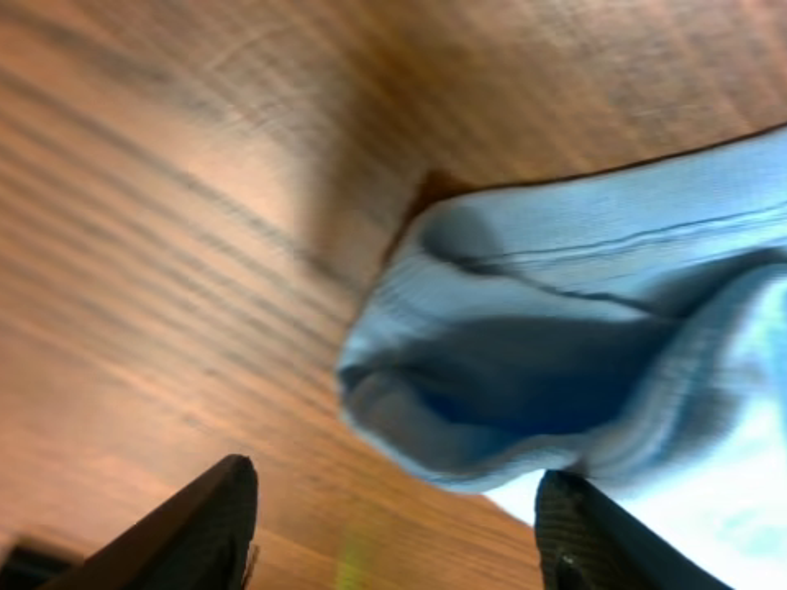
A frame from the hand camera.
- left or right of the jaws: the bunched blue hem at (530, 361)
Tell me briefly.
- To center on the bunched blue hem at (530, 361), the arm must translate right.
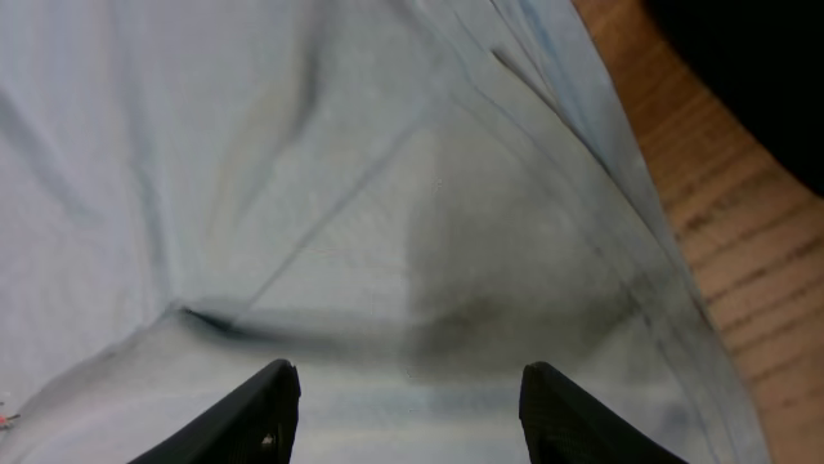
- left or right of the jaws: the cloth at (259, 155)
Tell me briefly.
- To center on the cloth at (259, 155), the arm must translate left.
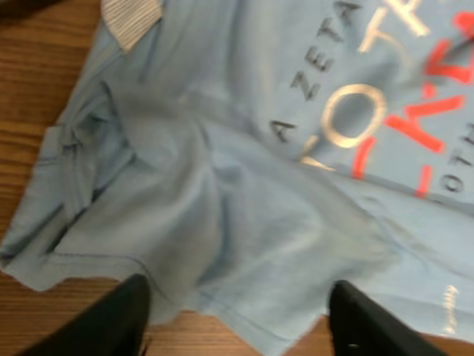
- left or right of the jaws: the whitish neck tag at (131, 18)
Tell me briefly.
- To center on the whitish neck tag at (131, 18), the arm must translate left.
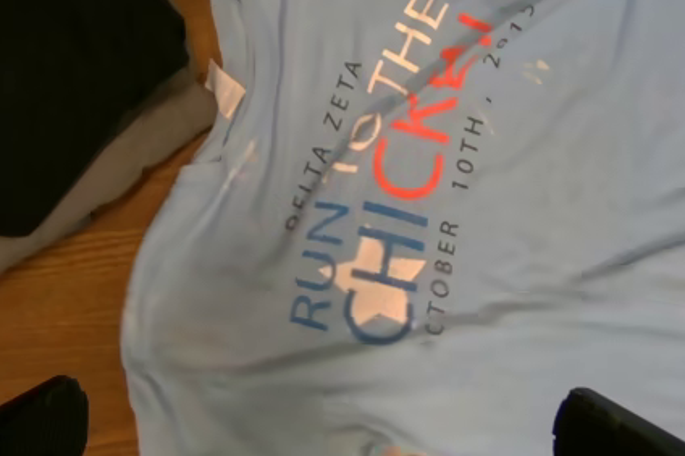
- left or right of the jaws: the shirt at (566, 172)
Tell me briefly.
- To center on the shirt at (566, 172), the arm must translate right.
